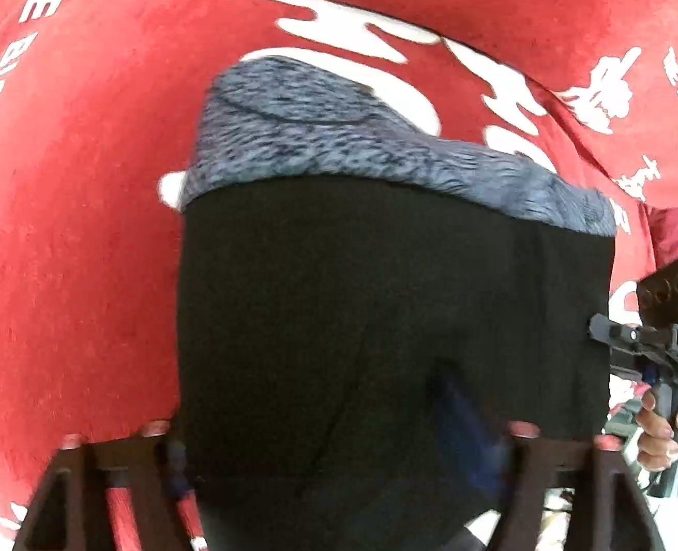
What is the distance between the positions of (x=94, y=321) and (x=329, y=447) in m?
0.115

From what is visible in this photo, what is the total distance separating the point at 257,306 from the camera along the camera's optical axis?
7.0 centimetres

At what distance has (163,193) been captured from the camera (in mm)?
130

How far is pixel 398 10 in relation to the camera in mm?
195

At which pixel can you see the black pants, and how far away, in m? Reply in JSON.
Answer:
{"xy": [387, 299], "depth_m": 0.082}

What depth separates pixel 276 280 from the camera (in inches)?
2.79

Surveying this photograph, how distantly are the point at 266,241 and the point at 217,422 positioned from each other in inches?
1.69

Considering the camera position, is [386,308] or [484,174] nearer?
[386,308]

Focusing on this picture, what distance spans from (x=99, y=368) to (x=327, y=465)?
111 millimetres

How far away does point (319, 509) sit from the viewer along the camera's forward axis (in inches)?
2.69

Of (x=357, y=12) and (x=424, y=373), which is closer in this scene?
(x=424, y=373)

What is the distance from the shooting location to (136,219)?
12.4 centimetres

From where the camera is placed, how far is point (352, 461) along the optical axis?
0.240 feet

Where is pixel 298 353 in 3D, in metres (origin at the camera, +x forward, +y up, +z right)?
(0.070, -0.017, -0.009)

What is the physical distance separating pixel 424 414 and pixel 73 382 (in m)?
0.147

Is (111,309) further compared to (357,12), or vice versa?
(357,12)

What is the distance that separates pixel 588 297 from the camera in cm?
15.3

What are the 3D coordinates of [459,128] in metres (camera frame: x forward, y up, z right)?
(0.224, 0.118, 0.096)
